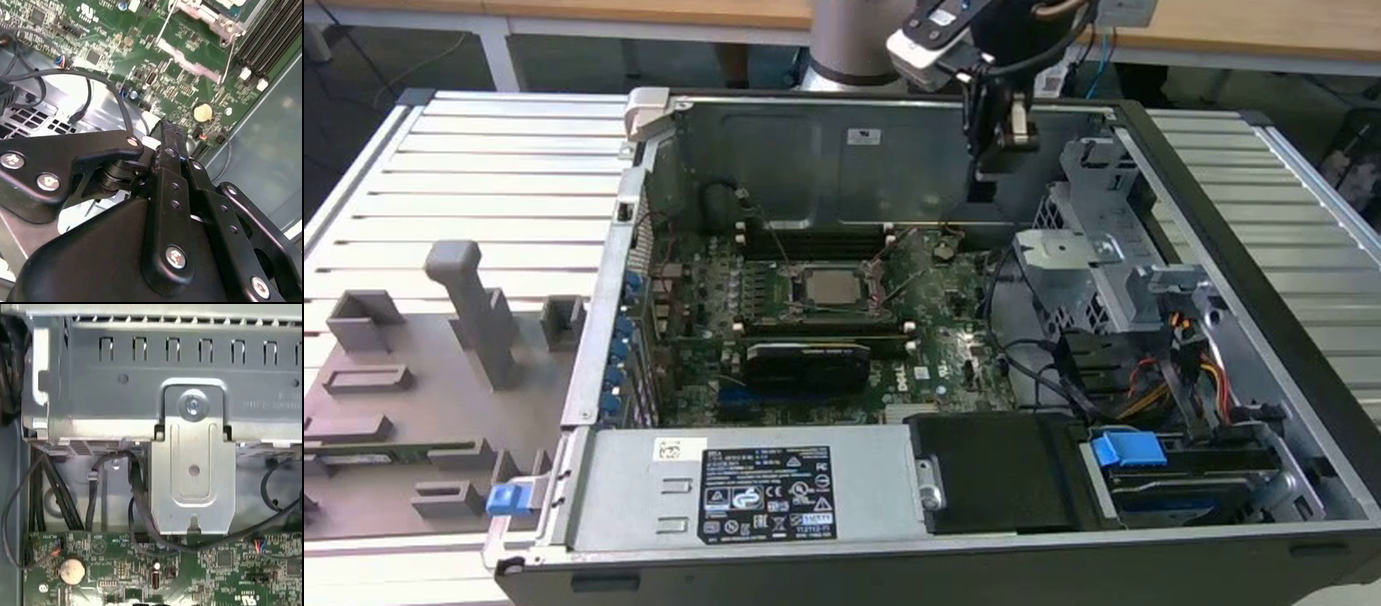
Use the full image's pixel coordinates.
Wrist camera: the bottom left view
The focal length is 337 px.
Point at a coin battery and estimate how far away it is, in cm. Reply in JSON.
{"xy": [70, 570], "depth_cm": 26.3}
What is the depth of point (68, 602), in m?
0.268
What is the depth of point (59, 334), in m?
0.154
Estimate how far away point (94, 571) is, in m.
0.270
